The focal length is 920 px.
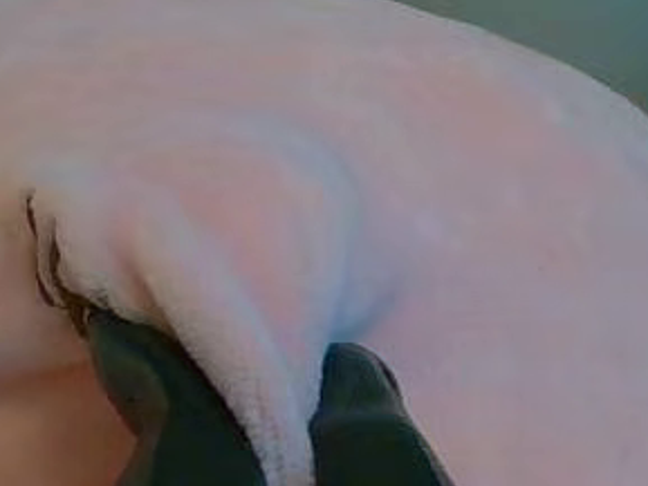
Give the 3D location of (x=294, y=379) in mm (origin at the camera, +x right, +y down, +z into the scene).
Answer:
(-3, 12, 79)

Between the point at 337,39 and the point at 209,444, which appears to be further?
the point at 337,39

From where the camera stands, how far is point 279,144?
0.409 ft

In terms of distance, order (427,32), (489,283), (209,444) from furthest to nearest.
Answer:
(427,32) > (489,283) > (209,444)

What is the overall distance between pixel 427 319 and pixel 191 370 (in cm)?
5.7

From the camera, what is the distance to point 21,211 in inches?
4.80

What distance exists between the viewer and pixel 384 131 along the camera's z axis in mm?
160

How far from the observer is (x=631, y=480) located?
0.125 m

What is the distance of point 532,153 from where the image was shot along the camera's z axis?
18.3 centimetres

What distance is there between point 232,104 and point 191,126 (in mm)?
18

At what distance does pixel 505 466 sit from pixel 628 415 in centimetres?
2.7

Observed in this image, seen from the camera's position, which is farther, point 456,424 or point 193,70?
point 193,70

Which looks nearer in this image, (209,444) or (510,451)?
(209,444)

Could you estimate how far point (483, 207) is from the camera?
0.160m

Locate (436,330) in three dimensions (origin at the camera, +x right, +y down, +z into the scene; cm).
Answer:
(1.5, 1.2, 13.1)

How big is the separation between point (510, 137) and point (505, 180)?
0.014 meters

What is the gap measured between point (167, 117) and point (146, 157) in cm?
2.1

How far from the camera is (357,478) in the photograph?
0.071 metres

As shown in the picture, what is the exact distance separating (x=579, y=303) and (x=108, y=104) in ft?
0.272

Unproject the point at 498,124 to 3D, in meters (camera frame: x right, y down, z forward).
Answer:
(0.032, -0.022, 0.182)

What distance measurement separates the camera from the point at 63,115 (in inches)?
5.94

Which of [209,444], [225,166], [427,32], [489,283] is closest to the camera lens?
[209,444]

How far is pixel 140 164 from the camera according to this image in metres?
0.111
